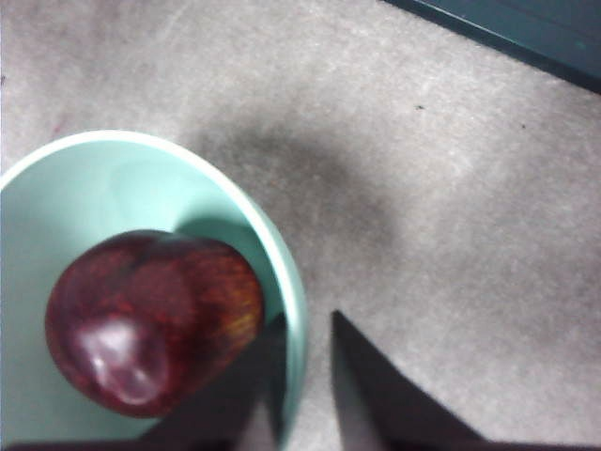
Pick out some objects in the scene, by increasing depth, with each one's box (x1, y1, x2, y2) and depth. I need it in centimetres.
dark green tray: [388, 0, 601, 93]; 13.4 cm
light green bowl: [0, 131, 306, 444]; 15.0 cm

